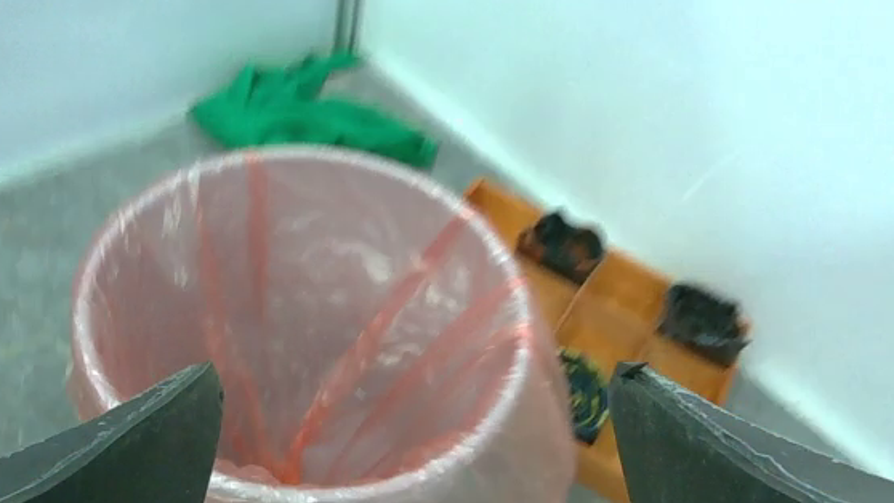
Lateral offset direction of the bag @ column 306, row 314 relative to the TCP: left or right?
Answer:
left
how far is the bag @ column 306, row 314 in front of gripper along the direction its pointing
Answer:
9.2 inches
